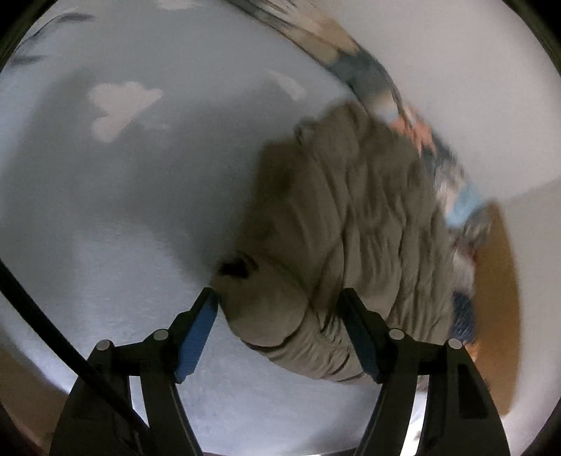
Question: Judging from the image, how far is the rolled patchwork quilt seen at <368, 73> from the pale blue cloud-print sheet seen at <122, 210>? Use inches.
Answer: 27.6

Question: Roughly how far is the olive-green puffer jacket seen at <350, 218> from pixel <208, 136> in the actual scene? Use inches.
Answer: 6.9

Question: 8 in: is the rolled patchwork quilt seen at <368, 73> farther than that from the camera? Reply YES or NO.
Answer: YES

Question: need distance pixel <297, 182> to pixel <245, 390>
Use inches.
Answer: 7.7

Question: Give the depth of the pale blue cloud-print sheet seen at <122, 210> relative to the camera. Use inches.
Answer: 5.9

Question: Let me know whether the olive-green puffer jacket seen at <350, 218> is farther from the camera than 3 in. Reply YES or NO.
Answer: YES

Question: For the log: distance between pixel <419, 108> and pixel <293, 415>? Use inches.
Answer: 51.1

